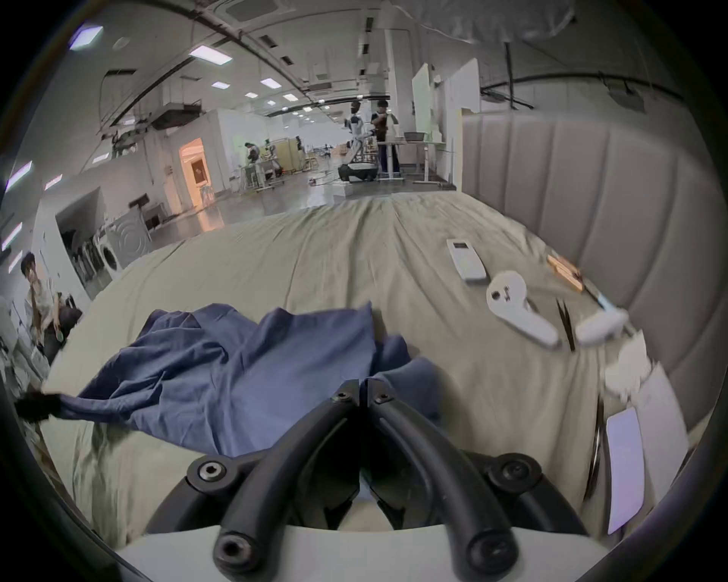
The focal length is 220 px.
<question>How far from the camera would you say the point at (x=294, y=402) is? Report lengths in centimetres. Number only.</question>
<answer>19.6</answer>
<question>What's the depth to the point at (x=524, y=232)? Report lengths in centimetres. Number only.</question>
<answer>39.6</answer>
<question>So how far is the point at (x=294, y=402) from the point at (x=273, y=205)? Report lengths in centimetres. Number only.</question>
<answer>343.5</answer>
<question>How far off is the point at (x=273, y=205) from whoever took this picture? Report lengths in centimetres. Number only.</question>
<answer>300.9</answer>
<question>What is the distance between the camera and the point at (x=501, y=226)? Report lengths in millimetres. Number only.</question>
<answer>427</answer>
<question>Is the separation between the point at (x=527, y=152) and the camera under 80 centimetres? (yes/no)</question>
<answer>Yes.</answer>
